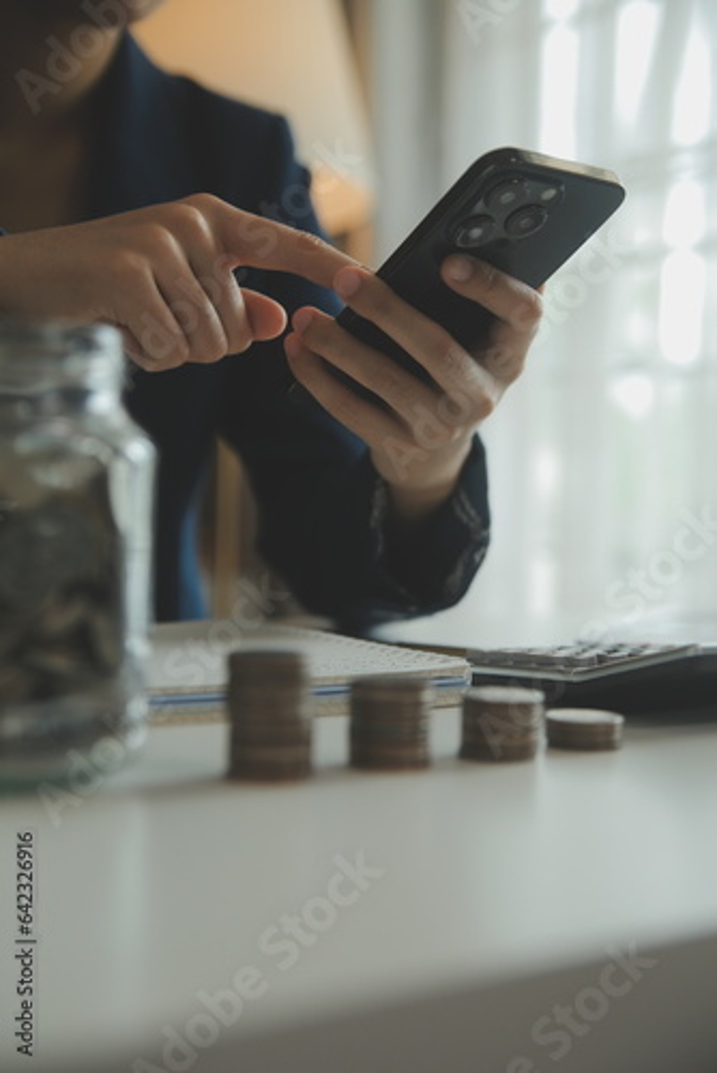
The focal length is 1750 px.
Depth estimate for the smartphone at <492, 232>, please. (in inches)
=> 27.7 inches
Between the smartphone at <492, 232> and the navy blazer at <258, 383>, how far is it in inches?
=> 15.1 inches
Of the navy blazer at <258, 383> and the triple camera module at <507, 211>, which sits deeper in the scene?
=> The navy blazer
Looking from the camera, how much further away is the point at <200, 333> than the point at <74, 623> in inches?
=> 8.8 inches
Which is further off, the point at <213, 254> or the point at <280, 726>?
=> The point at <213, 254>
